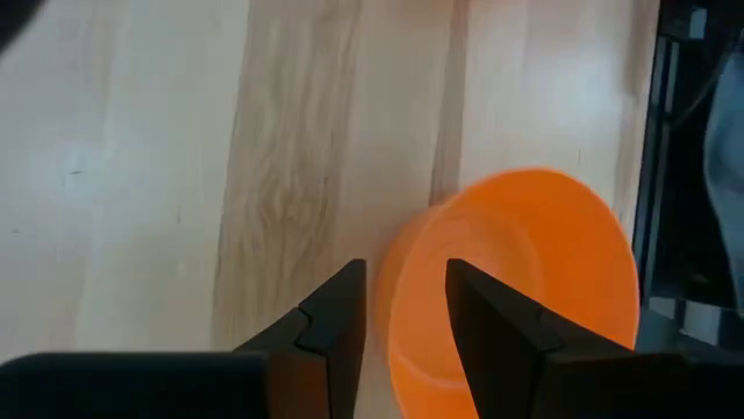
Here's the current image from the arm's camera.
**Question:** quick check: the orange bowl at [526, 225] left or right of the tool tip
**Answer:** right

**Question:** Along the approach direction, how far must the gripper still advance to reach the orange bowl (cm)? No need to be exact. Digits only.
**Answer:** 7

